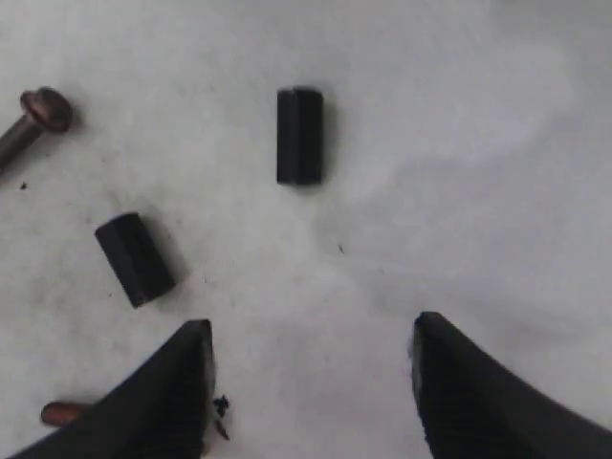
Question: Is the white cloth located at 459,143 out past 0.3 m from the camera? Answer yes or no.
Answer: no

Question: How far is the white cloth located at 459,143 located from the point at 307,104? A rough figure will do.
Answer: The direct distance between the white cloth located at 459,143 and the point at 307,104 works out to 0.06 m.

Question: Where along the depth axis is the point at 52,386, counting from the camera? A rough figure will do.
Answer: Looking through the camera, the point at 52,386 is about 0.20 m away.

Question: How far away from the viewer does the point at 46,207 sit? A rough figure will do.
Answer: The range from the camera to the point at 46,207 is 0.20 m.

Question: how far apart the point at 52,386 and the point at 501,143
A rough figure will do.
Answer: The point at 52,386 and the point at 501,143 are 0.21 m apart.

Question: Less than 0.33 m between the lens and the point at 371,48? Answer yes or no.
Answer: yes

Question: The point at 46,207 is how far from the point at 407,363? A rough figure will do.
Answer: The vector from the point at 407,363 to the point at 46,207 has a length of 0.16 m.

